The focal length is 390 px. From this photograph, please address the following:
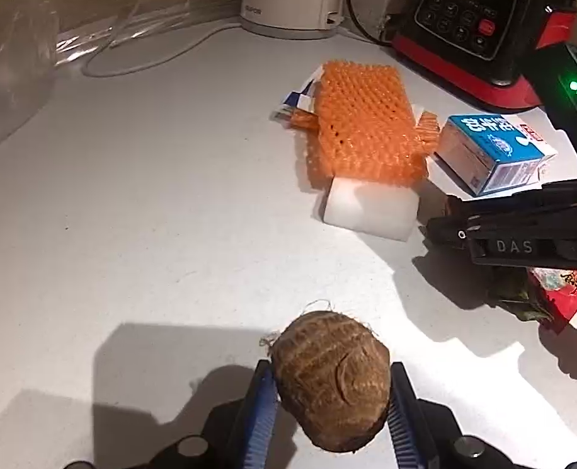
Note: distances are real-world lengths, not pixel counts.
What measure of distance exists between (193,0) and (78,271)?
0.468 metres

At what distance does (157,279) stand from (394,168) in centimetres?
16.4

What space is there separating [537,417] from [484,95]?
361mm

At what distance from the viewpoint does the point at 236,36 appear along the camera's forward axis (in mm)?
479

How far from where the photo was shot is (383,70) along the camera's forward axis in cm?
30.7

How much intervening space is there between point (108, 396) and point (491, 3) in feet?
1.642

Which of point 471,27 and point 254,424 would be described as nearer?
point 254,424

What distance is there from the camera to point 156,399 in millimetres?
171

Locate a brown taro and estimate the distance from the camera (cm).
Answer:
(332, 399), 9.6 cm

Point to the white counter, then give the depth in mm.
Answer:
[21,264], 216 mm

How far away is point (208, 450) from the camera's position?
7.0 cm

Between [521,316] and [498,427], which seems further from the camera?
[521,316]

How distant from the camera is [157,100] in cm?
35.2

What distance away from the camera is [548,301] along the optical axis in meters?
0.228

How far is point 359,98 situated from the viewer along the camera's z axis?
29.0 centimetres

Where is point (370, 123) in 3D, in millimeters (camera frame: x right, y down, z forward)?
(57, -81, 269)

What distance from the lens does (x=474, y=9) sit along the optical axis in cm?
36.0

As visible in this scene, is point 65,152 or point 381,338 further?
point 65,152

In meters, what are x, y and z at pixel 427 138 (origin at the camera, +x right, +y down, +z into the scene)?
(0.115, -0.083, 0.307)
